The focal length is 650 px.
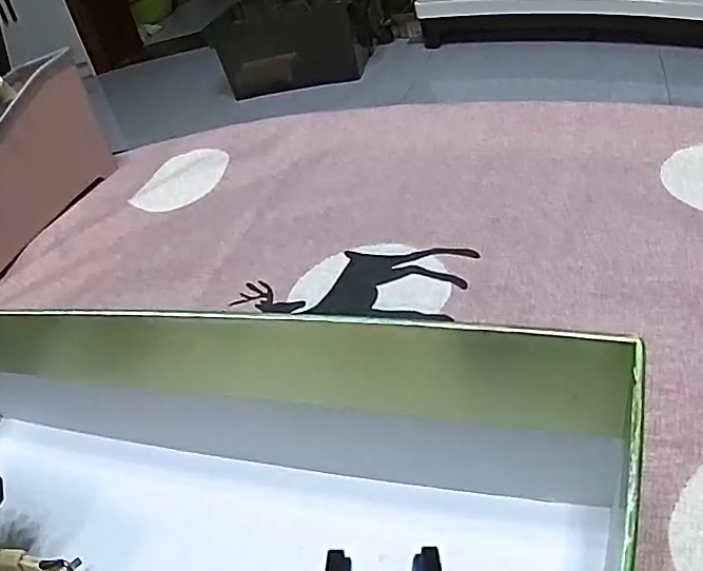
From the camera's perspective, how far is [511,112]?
1.224 ft

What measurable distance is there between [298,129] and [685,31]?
146.1 cm

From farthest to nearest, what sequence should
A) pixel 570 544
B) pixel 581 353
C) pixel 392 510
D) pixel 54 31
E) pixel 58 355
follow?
pixel 54 31, pixel 58 355, pixel 392 510, pixel 570 544, pixel 581 353

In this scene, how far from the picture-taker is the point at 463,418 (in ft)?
0.550

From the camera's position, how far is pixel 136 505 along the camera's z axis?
22.0 cm

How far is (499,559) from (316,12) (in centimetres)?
158.8

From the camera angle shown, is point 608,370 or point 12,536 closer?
point 608,370

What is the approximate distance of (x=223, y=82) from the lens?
191.2cm

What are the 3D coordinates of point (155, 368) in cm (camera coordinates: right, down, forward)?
(-6.2, 2.5, 19.9)

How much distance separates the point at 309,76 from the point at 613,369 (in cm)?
165.0

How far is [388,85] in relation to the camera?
5.163ft

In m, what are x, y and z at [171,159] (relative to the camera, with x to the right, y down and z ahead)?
(-0.127, -0.092, 0.446)

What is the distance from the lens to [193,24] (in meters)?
2.687

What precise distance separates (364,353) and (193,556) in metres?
0.098

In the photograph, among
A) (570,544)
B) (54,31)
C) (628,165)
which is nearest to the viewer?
(570,544)

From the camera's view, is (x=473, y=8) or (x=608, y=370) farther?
(x=473, y=8)

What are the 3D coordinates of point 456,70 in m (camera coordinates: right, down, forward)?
(0.255, -0.550, 1.562)

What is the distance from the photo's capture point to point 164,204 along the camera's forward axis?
0.394 m

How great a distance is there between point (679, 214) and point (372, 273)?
0.148 metres

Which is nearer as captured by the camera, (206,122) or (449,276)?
(449,276)

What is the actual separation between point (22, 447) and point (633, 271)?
0.911ft

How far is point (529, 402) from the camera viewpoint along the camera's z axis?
0.509ft

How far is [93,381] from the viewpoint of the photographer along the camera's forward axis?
219mm
